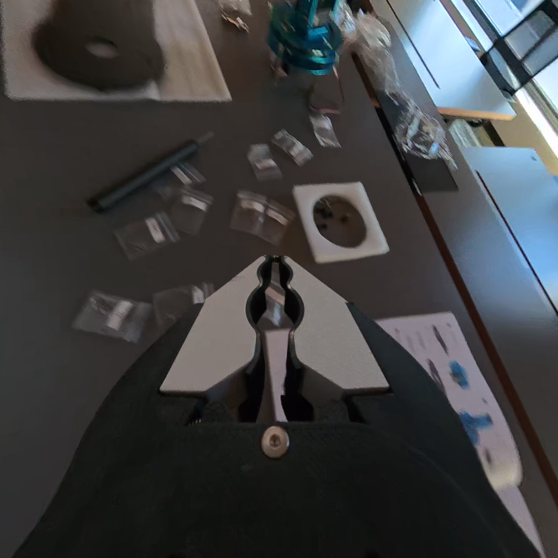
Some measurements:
Pixel (x=334, y=260) and pixel (x=208, y=209): distance? Report lengths in cm. Round it. Spell it out.
eighteen centimetres
What depth would a depth sensor at the camera report for pixel (x=334, y=260)? Report lengths in cm. Round it. Spell it out.
thirty-three centimetres
How much further from the lens than pixel (x=211, y=239) is pixel (x=505, y=268)? Report lengths in cm. Round it. Spell it out.
twelve centimetres
Which is at less depth: pixel (x=208, y=209) or pixel (x=239, y=116)?
pixel (x=208, y=209)
Is pixel (x=14, y=89) less than 16 centimetres from the camera? Answer yes or no.
no
What distance is pixel (x=141, y=176) from the camera at? Report lengths in cm. Round it. Spell it out.
twenty-nine centimetres
What's the distance between pixel (x=239, y=116) and pixel (x=14, y=89)? Report lengths in cm. Round it. Spell it out.
twenty-eight centimetres
